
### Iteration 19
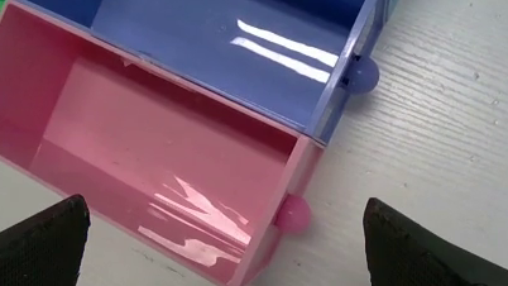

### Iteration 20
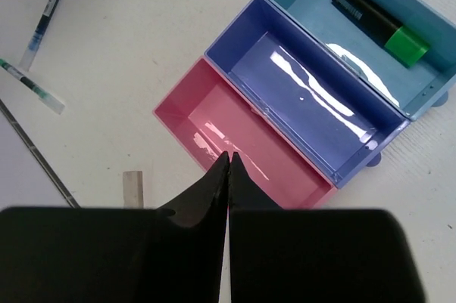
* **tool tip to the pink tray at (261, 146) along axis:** 4.1 inches.
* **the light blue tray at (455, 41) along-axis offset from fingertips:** 4.6 inches.

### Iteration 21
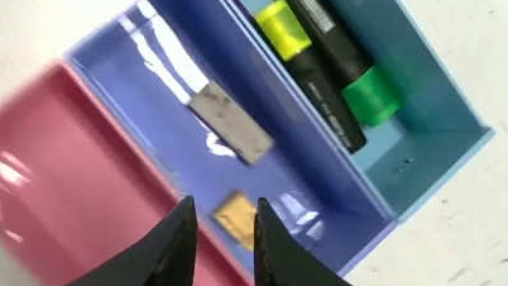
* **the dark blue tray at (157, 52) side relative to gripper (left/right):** Left.

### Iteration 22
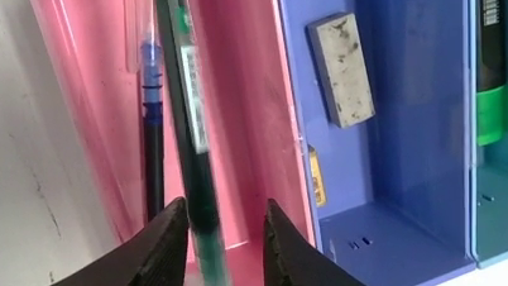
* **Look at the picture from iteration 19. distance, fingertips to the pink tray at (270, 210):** 2.3 inches.
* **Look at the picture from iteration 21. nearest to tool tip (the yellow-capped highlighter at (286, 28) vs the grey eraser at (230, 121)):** The grey eraser.
